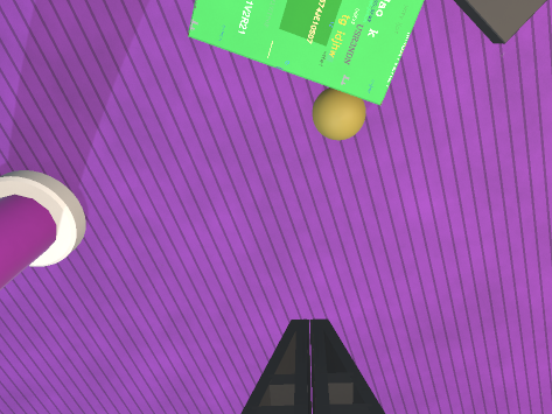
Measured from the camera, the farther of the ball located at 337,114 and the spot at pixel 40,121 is the spot at pixel 40,121.
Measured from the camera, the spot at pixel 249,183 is 36.5 cm away.
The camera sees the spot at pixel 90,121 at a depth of 35.1 cm.
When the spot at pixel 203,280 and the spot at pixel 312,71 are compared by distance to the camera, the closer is the spot at pixel 312,71.
